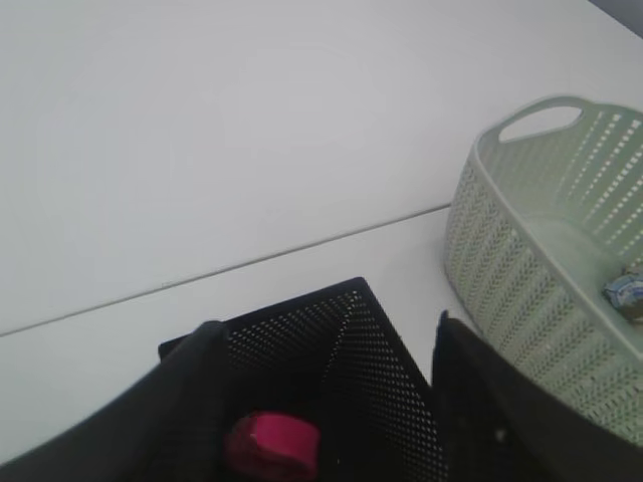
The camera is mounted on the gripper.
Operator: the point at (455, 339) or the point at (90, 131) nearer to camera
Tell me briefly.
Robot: The nearer one is the point at (455, 339).
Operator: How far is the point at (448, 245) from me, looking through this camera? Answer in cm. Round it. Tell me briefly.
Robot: The point at (448, 245) sits about 30 cm away.
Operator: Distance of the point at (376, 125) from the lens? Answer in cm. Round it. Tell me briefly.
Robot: About 40 cm.
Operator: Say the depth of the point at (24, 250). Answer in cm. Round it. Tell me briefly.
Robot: It's roughly 28 cm from the lens.
